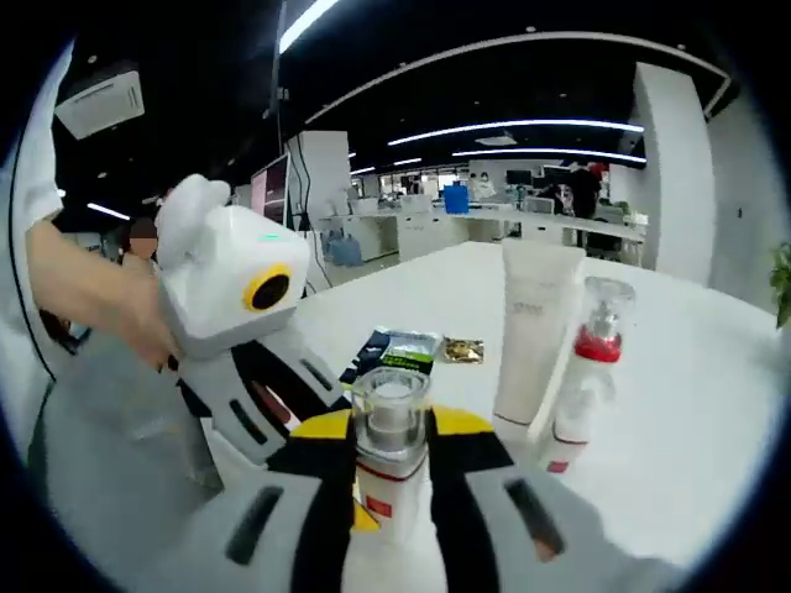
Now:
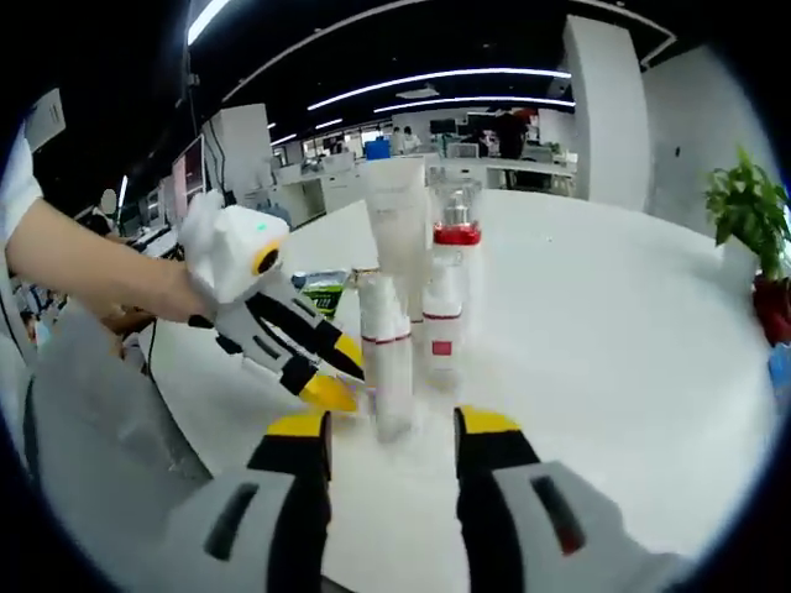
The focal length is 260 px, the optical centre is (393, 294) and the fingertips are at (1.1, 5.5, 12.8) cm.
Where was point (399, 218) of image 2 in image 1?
[543, 317]
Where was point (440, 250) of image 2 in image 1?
[581, 364]
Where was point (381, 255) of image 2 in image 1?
[510, 354]
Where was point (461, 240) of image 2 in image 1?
[605, 357]
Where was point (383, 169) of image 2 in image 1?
[531, 259]
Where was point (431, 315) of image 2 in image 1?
[562, 439]
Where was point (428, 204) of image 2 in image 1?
[577, 307]
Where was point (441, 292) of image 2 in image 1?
[577, 415]
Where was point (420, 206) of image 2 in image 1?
[569, 309]
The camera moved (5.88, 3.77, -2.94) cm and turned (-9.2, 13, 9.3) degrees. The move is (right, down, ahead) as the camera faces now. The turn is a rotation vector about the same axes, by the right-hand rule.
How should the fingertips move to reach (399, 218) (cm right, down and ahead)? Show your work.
Match in image 1: (543, 317)
Lens distortion: too large to triangulate
Estimated depth ≈ 20.4 cm
Right of the camera ≈ 0.5 cm
Down from the camera ≈ -6.2 cm
Offset = (right, down, depth) - fingertips = (0.5, -6.2, 20.4) - (1.1, 5.5, 12.8) = (-0.6, -11.7, 7.6) cm
Between the fingers? no
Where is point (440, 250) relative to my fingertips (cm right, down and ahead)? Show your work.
Match in image 1: (581, 364)
Lens distortion: too large to triangulate
Estimated depth ≈ 19.6 cm
Right of the camera = (x - centre x) × depth / focal length = (440 - 393) × 19.6 / 260 = 3.5 cm
Down from the camera = (y - centre y) × depth / focal length = (250 - 294) × 19.6 / 260 = -3.3 cm
Offset = (right, down, depth) - fingertips = (3.5, -3.3, 19.6) - (1.1, 5.5, 12.8) = (2.4, -8.8, 6.8) cm
Between the fingers? no
